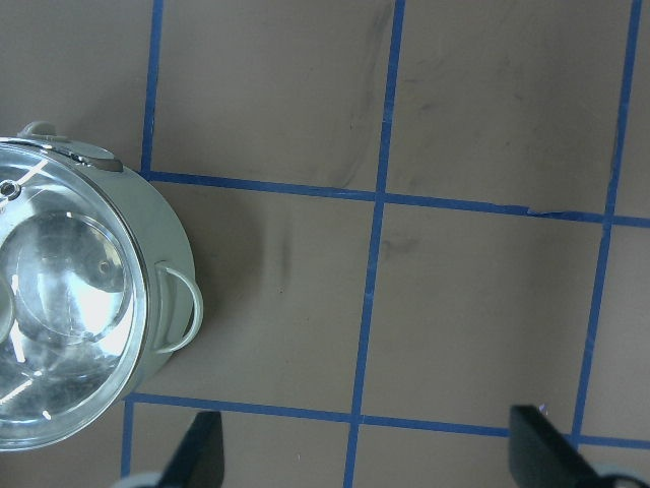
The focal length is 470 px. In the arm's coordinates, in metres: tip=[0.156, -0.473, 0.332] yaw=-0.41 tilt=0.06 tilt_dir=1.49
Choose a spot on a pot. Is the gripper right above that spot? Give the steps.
Pot: pixel (153, 275)
Where the gripper would land: (346, 288)
Offset right in the image ≈ -0.152 m
Offset up in the image ≈ 0.030 m
Image right, in the arm's axes = (cos(yaw), sin(yaw)) = (cos(-0.41), sin(-0.41)) = (0.917, -0.399)
Image up, in the arm's axes = (-sin(yaw), cos(yaw)) = (0.399, 0.917)
Move = offset right · image right + offset up · image up = -0.152 · (0.917, -0.399) + 0.030 · (0.399, 0.917) = (-0.127, 0.088) m
Target = tip + move = (0.156, -0.473) + (-0.127, 0.088) = (0.029, -0.385) m
Distance to move = √((-0.127)² + 0.088²) = 0.155 m
Lined up (within 0.02 m)? 0.155 ≥ 0.02, so no
